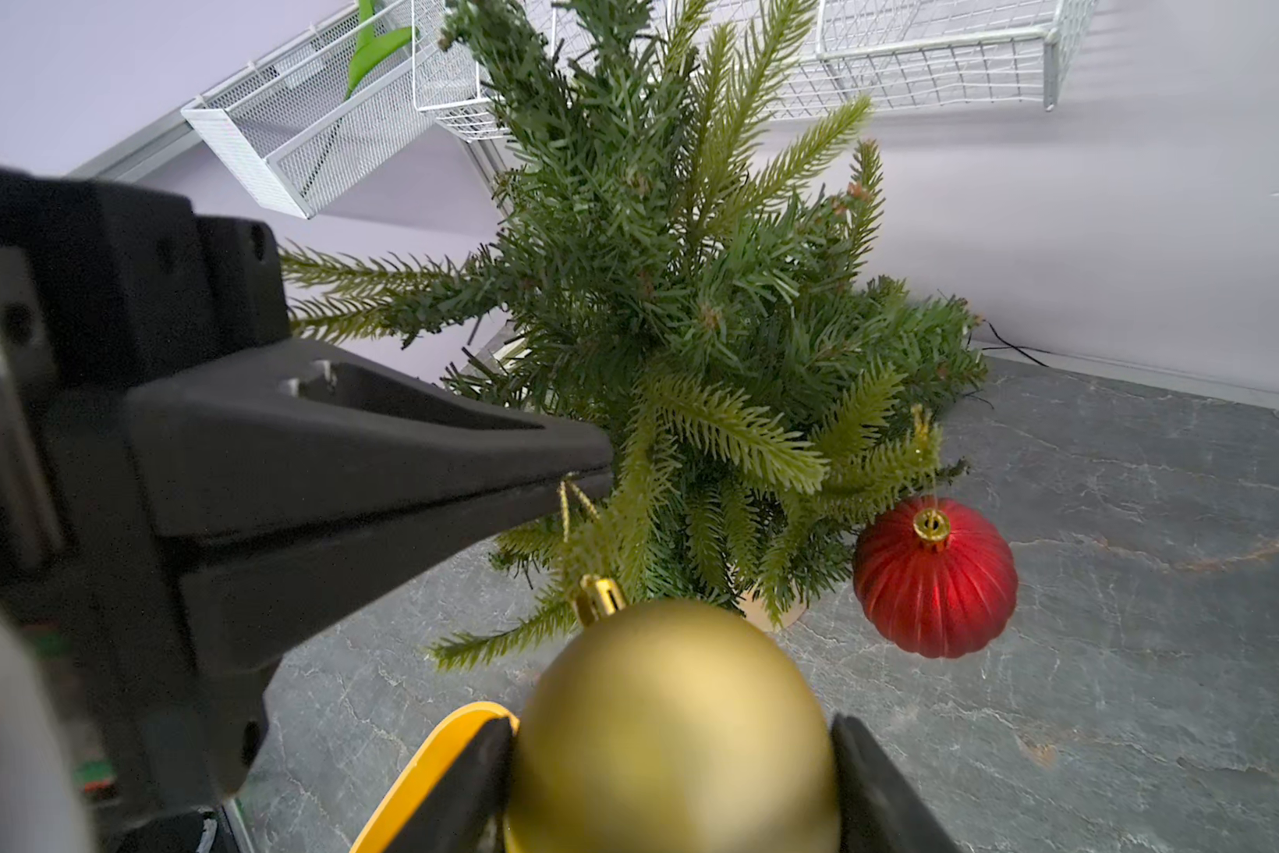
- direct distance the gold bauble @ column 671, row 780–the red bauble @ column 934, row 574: 0.142 m
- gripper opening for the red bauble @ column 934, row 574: 0.053 m
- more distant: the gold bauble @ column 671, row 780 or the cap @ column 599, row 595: The cap
